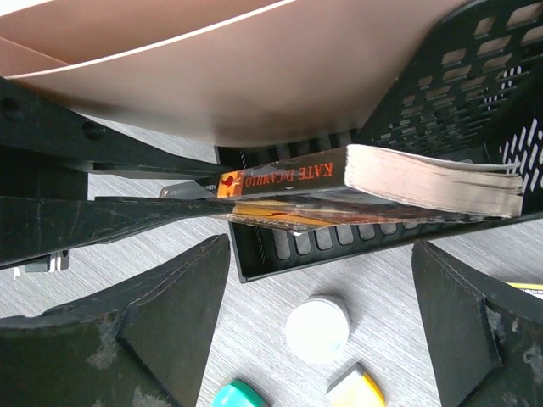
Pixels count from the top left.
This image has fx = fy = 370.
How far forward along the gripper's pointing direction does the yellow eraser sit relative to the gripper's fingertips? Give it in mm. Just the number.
5
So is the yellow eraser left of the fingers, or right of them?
right
